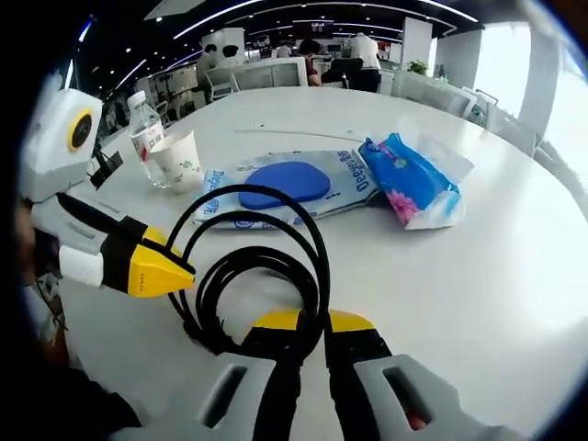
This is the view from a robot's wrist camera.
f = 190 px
In this image, the depth of point 380,265 is roughly 181 mm.
Relative to the camera, point 462,195 sits at a depth of 250 mm.
In the real scene, point 178,254 and point 210,100 are separated by 3467 mm, point to point.
Comparing point 266,359 and point 474,173, the more distant object is point 474,173.
The estimated depth of point 210,100 from the camera is 2433 mm.
The photo places point 430,121 at a depth of 498 mm.
The 3D distance between point 266,359 and point 430,121 comes to 726 mm.
